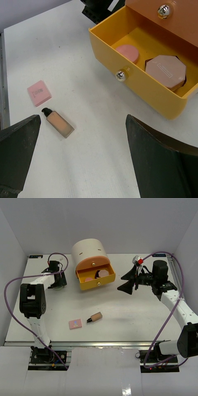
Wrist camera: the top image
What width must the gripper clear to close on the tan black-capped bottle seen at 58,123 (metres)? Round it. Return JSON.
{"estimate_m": 0.03}
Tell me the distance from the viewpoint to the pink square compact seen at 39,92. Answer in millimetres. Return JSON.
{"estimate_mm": 485}
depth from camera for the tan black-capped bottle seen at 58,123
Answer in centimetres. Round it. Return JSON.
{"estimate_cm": 40}
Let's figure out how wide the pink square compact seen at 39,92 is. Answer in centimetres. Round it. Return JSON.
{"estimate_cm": 6}
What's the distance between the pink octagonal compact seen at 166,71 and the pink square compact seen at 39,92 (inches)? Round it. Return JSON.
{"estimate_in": 14}
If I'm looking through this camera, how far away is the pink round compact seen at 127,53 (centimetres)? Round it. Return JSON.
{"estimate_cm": 34}
